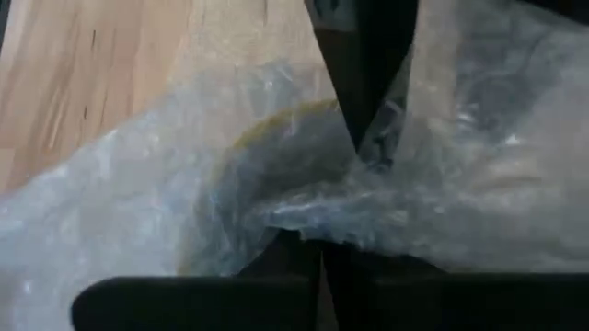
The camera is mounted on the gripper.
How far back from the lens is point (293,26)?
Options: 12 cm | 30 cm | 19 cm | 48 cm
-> 19 cm
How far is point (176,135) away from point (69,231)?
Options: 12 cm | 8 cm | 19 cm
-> 8 cm
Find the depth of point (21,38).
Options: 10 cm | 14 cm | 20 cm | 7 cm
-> 20 cm
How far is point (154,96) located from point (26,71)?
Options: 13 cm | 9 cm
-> 9 cm
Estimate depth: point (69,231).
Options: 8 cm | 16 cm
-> 16 cm
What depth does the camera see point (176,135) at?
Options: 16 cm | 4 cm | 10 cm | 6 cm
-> 16 cm
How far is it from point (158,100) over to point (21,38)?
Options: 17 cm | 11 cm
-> 11 cm
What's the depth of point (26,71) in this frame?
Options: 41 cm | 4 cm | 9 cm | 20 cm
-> 20 cm
